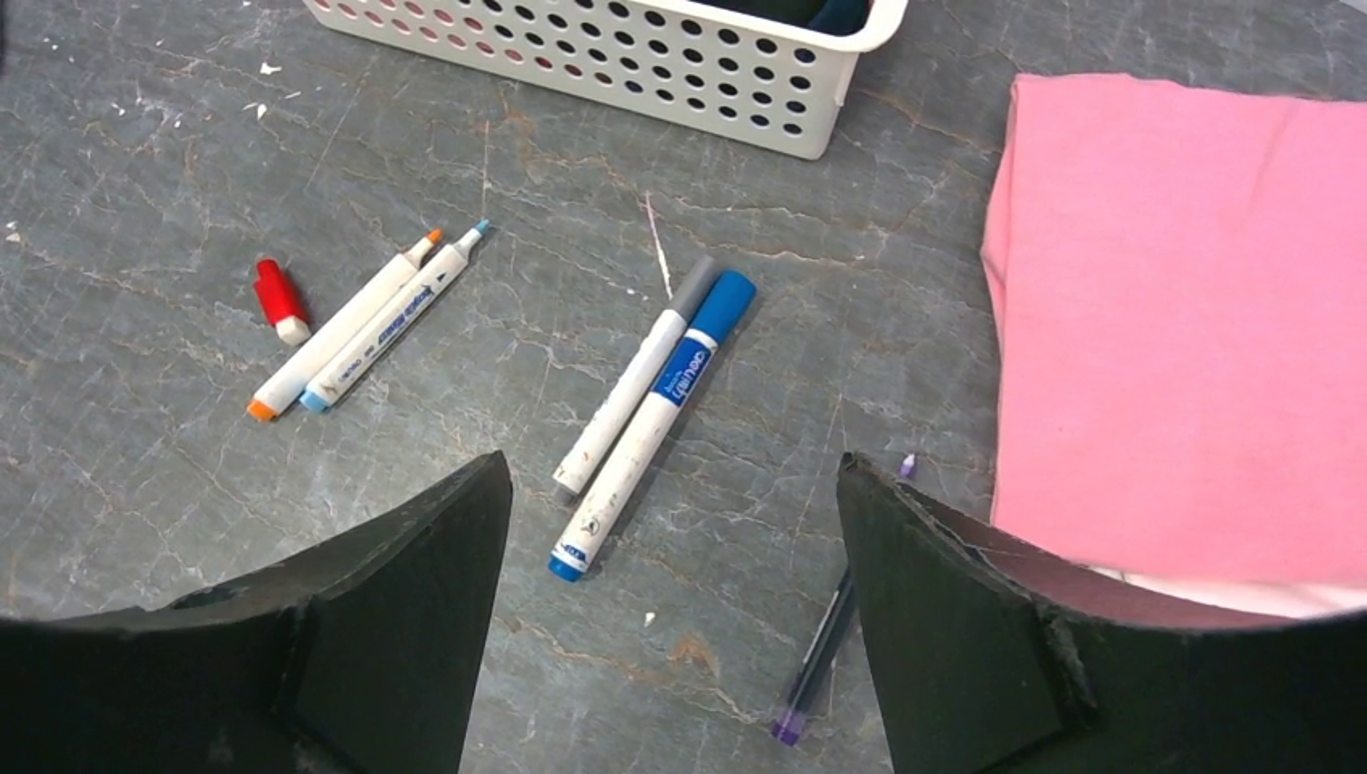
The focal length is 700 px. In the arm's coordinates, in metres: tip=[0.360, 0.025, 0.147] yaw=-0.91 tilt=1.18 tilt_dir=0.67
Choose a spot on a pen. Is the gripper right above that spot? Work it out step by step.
Pen: pixel (581, 460)
Where the gripper would land: (679, 530)
Gap right in the picture ≈ -0.039 m
Gap up in the picture ≈ 0.026 m
Picture right, in the arm's axes = (cos(yaw), sin(yaw)) = (cos(-0.91), sin(-0.91)) = (0.614, -0.790)
Picture up, in the arm's axes = (-sin(yaw), cos(yaw)) = (0.790, 0.614)
Move = gap right · picture right + gap up · picture up = -0.039 · (0.614, -0.790) + 0.026 · (0.790, 0.614) = (-0.003, 0.047) m
Goal = tip + move = (0.360, 0.025) + (-0.003, 0.047) = (0.357, 0.072) m
Length of the move = √((-0.003)² + 0.047²) = 0.047 m
Lined up (within 0.02 m)? 0.047 ≥ 0.02, so no
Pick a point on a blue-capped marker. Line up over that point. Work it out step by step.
Blue-capped marker: pixel (719, 315)
Where the gripper would land: (679, 530)
Gap right in the picture ≈ 0.016 m
Gap up in the picture ≈ 0.086 m
Picture right, in the arm's axes = (cos(yaw), sin(yaw)) = (cos(-0.91), sin(-0.91)) = (0.614, -0.790)
Picture up, in the arm's axes = (-sin(yaw), cos(yaw)) = (0.790, 0.614)
Move = gap right · picture right + gap up · picture up = 0.016 · (0.614, -0.790) + 0.086 · (0.790, 0.614) = (0.078, 0.040) m
Goal = tip + move = (0.360, 0.025) + (0.078, 0.040) = (0.438, 0.065) m
Length of the move = √(0.078² + 0.040²) = 0.088 m
Lined up before moving (within 0.02 m)? 0.088 ≥ 0.02, so no
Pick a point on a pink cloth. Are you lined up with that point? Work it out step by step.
Pink cloth: pixel (1174, 237)
Where the gripper would land: (679, 530)
Gap right in the picture ≈ 0.195 m
Gap up in the picture ≈ 0.109 m
Picture right, in the arm's axes = (cos(yaw), sin(yaw)) = (cos(-0.91), sin(-0.91)) = (0.614, -0.790)
Picture up, in the arm's axes = (-sin(yaw), cos(yaw)) = (0.790, 0.614)
Move = gap right · picture right + gap up · picture up = 0.195 · (0.614, -0.790) + 0.109 · (0.790, 0.614) = (0.206, -0.087) m
Goal = tip + move = (0.360, 0.025) + (0.206, -0.087) = (0.566, -0.062) m
Length of the move = √(0.206² + (-0.087)²) = 0.224 m
Lined up (within 0.02 m)? 0.224 ≥ 0.02, so no
